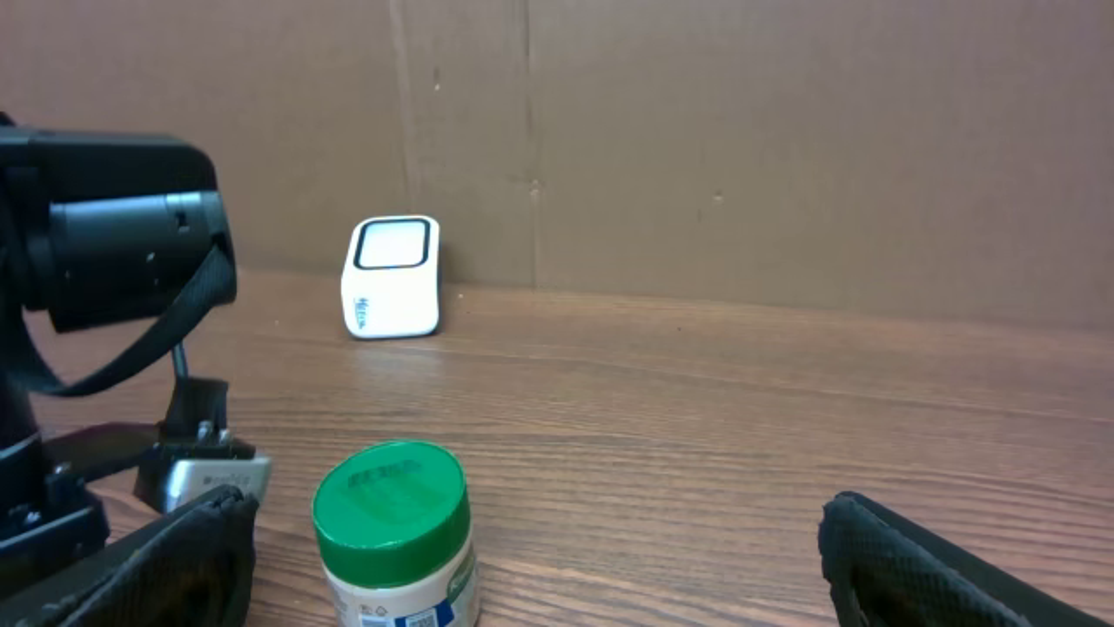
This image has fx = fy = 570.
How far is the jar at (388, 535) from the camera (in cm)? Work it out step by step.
True span ≈ 6.4 cm
Endpoints: (316, 539), (473, 531)
Span in the image = √((473 - 316)² + (539 - 531)²) = 157 px
Distance = focal length · true span / span in the image = 570 · 6.4 / 157 = 23.2 cm
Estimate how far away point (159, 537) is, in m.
0.073
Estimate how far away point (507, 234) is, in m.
0.643
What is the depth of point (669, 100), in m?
0.545
